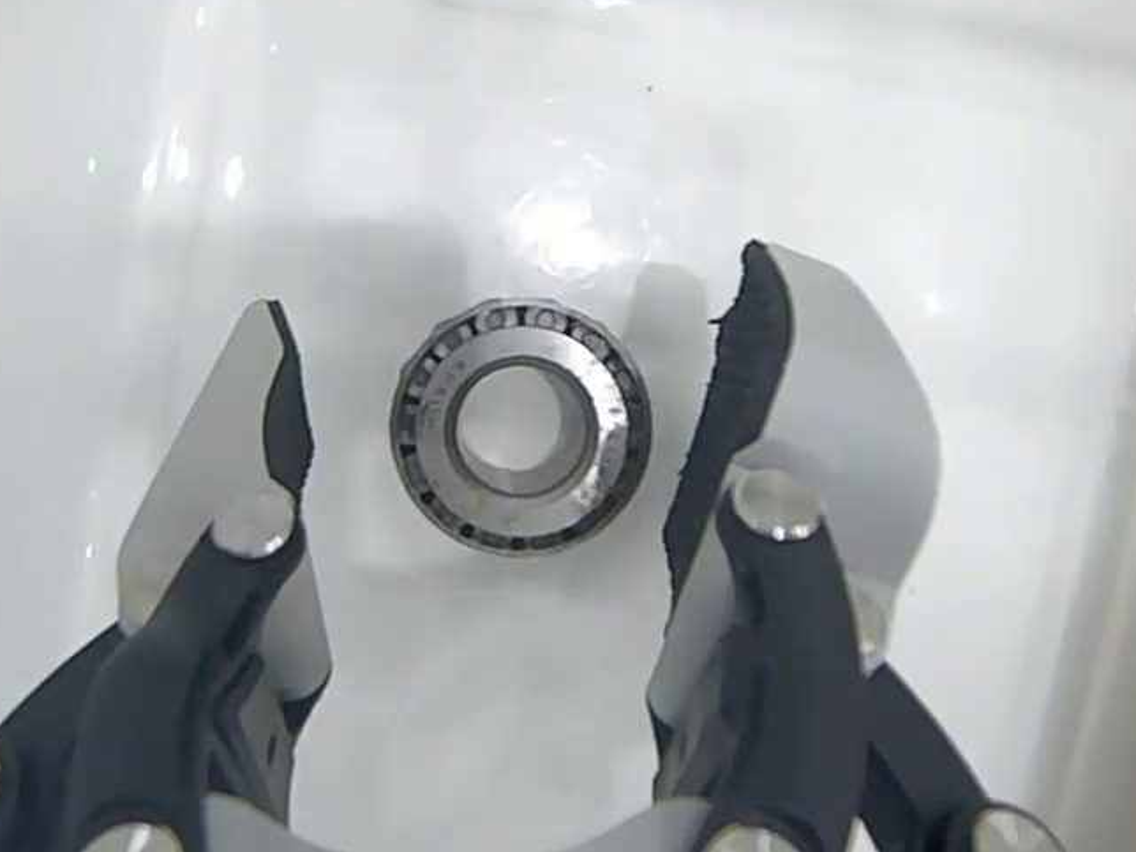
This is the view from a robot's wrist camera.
Q1. Tell me how wide the dark grey metal roller bearing at pixel 521,413 is.
A1. 1.5in

Q2. Depth of the dark grey metal roller bearing at pixel 521,413 from the viewer?
A2. 5.3in

